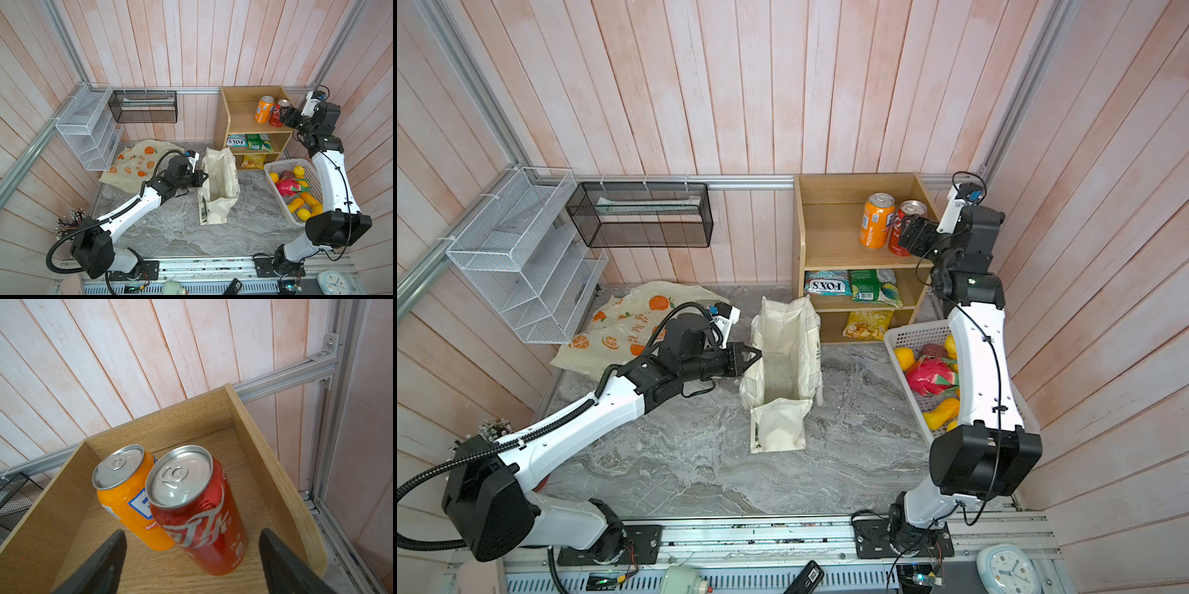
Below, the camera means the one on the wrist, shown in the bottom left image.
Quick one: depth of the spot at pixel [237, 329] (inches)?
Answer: ~11.3 inches
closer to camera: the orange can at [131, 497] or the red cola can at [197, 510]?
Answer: the red cola can
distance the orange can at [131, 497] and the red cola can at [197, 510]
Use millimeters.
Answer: ~69 millimeters
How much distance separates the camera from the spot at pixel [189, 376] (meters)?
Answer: ~0.334 meters
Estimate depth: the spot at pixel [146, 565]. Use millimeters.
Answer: ~197 millimeters
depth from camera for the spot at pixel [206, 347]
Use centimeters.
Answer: ~30.4 centimeters
